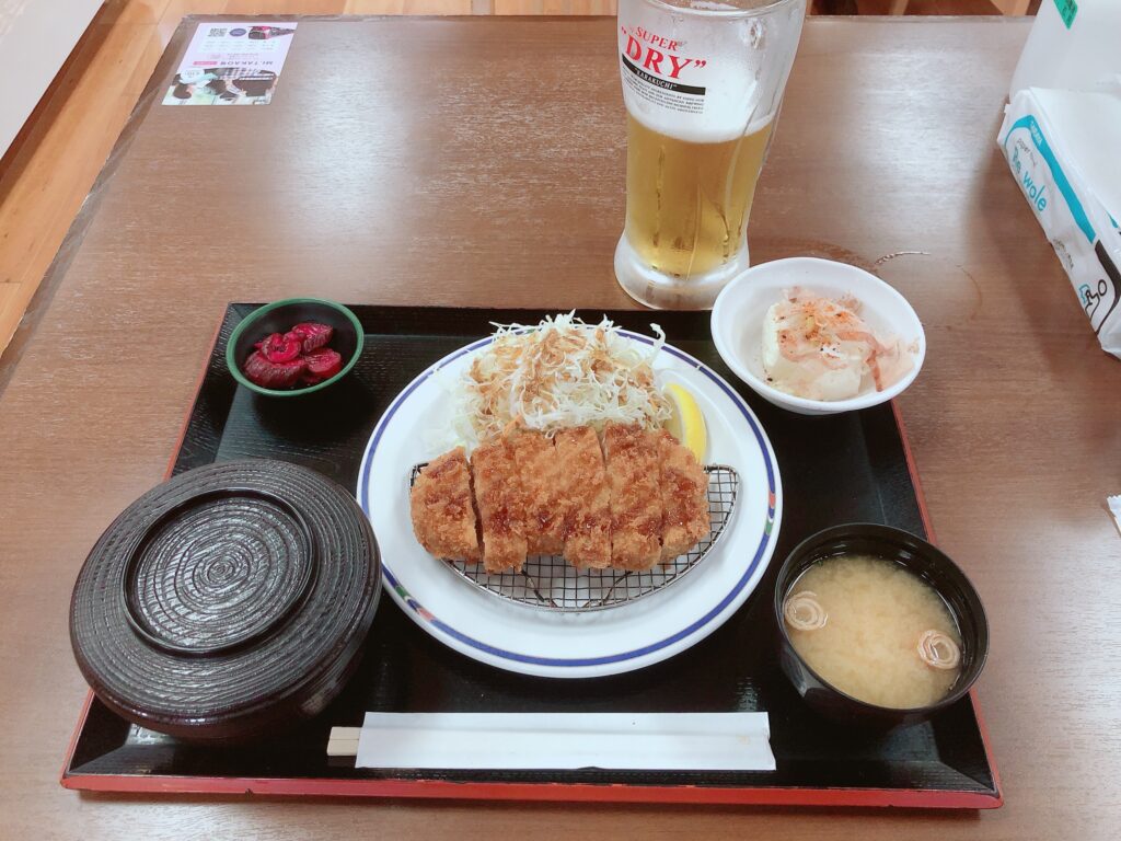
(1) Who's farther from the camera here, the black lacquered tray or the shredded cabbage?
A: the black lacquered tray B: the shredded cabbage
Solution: B
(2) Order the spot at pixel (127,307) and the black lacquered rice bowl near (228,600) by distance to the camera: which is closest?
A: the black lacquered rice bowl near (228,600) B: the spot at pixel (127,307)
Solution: A
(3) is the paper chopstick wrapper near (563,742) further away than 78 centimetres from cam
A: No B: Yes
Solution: A
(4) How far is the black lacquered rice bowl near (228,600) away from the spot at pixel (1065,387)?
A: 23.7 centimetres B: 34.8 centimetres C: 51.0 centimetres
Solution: C
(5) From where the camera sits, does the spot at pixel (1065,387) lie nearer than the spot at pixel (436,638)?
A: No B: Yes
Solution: A
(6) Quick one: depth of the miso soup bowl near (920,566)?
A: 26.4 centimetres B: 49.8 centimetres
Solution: B
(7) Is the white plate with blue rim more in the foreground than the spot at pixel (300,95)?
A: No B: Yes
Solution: B
